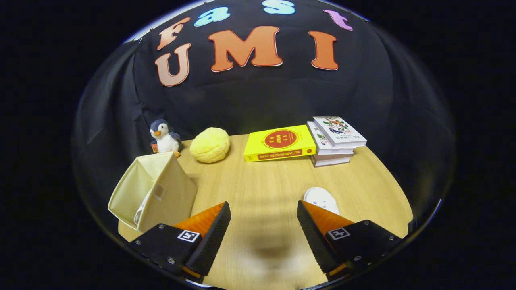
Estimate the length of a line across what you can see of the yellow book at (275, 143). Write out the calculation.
Actual size ≈ 26.7 cm
Edge pixels: (245, 147), (313, 139)
Size in the image = √((313 - 245)² + (147 - 139)²) = 68 px
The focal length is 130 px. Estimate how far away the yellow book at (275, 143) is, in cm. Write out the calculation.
Depth = focal length × actual size / size in the image = 130 × 26.7 / 68 = 51.0 cm
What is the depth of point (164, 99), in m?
0.661
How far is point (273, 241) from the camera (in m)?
0.239
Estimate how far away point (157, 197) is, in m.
0.198
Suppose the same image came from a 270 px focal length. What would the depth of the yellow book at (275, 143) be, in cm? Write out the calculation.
Depth = focal length × actual size / size in the image = 270 × 26.7 / 68 = 106.0 cm
